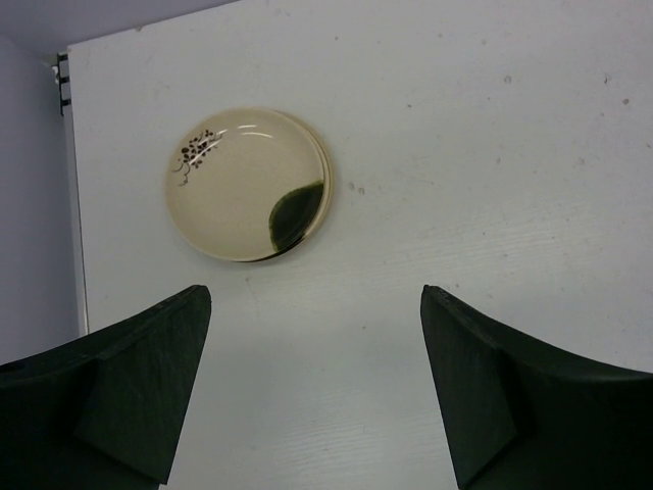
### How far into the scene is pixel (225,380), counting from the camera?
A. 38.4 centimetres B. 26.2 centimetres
A.

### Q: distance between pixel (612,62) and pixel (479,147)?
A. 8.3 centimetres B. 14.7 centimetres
B.

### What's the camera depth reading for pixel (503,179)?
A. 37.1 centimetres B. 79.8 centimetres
A.

